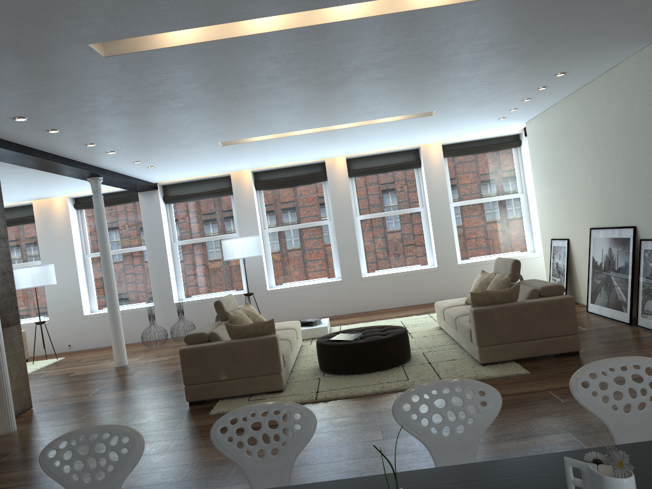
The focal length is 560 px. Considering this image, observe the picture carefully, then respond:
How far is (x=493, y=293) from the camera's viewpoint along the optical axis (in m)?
5.64

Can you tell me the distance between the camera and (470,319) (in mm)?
5912

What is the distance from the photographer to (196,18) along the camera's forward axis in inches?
144

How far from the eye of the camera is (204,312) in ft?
35.8

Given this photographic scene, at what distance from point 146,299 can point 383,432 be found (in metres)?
8.18

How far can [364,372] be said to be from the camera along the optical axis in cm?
591

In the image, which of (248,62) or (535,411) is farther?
(248,62)

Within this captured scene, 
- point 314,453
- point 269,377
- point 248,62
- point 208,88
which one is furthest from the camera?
point 269,377

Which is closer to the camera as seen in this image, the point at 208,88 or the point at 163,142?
the point at 208,88

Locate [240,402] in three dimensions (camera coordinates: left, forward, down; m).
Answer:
(0.83, 5.48, 1.54)

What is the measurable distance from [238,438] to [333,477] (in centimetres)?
148

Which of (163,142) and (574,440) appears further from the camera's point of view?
(163,142)

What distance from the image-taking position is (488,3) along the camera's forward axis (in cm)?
407

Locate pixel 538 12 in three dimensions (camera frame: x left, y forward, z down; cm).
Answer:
(-166, 440, -181)

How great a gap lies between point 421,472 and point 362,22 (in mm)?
3333

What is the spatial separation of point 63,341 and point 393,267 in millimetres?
6597

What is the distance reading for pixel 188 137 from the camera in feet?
23.5

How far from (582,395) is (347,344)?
3.87 meters

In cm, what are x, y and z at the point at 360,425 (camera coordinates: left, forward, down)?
(-27, 439, 141)

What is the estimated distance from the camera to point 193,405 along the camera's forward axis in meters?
5.68

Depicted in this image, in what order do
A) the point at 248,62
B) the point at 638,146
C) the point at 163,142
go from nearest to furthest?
the point at 248,62
the point at 638,146
the point at 163,142

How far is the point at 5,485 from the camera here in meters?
4.17

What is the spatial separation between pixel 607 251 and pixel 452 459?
5.91m
